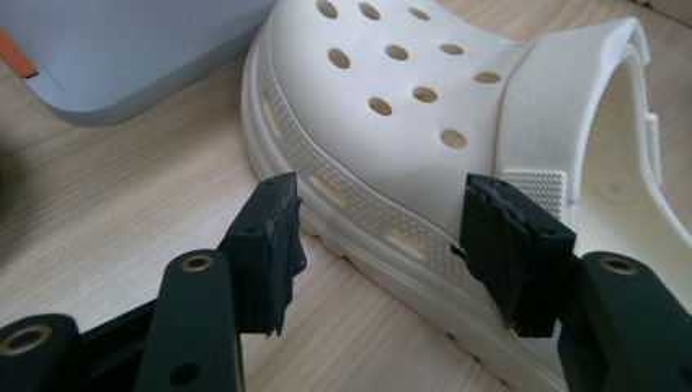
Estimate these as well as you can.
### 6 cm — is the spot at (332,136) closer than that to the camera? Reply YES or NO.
NO

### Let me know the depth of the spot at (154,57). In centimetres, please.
17.4 cm

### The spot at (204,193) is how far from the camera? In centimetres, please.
16.3 cm

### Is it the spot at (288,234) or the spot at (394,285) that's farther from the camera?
the spot at (394,285)

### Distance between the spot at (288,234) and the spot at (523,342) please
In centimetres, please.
8.3 cm

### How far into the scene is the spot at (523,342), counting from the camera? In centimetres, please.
11.2 cm

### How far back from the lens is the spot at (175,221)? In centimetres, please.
15.5 cm

